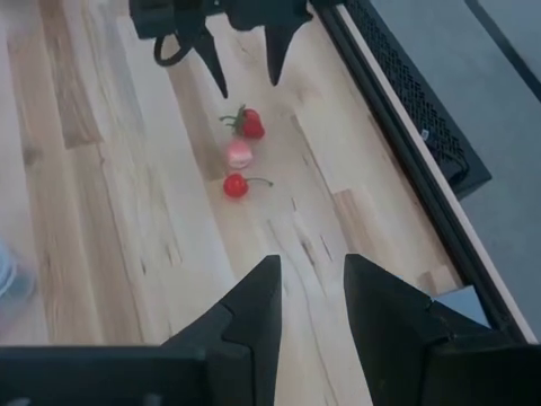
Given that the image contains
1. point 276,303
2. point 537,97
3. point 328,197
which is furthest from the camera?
point 537,97

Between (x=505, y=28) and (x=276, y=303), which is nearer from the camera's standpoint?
(x=276, y=303)

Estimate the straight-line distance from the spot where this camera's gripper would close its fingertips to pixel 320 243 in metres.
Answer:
0.285

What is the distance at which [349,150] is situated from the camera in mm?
438

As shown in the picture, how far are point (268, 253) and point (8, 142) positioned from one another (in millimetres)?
309

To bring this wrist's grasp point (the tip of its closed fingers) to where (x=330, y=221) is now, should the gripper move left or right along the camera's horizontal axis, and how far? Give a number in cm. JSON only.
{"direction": "right", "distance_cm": 5.3}

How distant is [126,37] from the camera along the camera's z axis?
476 mm

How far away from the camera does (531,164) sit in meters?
1.499

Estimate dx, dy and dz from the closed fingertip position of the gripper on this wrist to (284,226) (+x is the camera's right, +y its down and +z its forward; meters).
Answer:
(0.002, 0.006, 0.285)

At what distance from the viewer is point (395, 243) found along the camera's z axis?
39.7 cm

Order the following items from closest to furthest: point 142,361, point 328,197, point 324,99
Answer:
1. point 142,361
2. point 328,197
3. point 324,99

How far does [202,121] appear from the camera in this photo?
43.6cm

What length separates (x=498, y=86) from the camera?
5.445 ft

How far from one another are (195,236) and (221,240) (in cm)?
2.7

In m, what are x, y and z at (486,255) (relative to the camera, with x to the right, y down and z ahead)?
(0.234, 0.057, 0.389)

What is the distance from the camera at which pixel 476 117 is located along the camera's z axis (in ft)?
5.157

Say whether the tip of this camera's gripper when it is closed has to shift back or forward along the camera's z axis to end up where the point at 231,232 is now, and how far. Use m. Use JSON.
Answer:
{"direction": "forward", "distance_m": 0.277}

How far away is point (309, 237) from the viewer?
1.284 feet

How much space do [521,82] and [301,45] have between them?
1682 mm

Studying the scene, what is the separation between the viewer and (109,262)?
36.4 centimetres

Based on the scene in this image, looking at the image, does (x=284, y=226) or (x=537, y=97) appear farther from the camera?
(x=537, y=97)

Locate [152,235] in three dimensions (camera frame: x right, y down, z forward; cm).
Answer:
(-12.0, 3.3, 37.8)

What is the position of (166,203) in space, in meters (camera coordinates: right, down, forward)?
(-0.111, 0.001, 0.392)

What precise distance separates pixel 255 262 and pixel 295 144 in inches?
5.86

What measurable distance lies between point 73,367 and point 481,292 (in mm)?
413

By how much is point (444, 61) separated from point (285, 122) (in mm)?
1583

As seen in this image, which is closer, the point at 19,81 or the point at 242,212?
the point at 242,212
